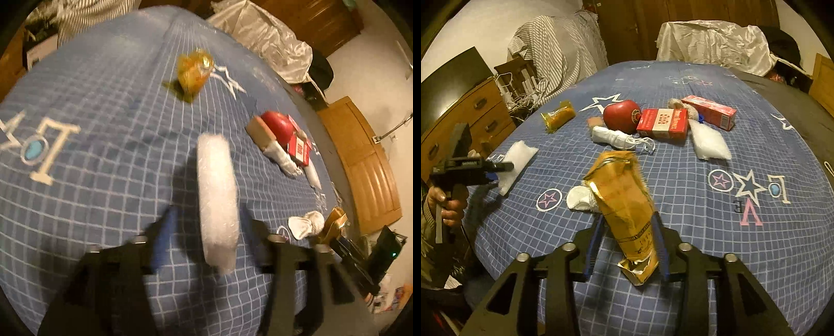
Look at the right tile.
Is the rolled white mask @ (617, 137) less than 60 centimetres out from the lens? yes
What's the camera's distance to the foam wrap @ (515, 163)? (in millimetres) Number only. 257
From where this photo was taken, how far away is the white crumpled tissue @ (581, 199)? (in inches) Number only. 7.5
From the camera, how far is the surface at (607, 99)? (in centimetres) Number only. 45.5
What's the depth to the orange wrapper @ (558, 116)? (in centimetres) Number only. 36.8
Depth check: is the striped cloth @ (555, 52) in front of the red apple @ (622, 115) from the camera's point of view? no
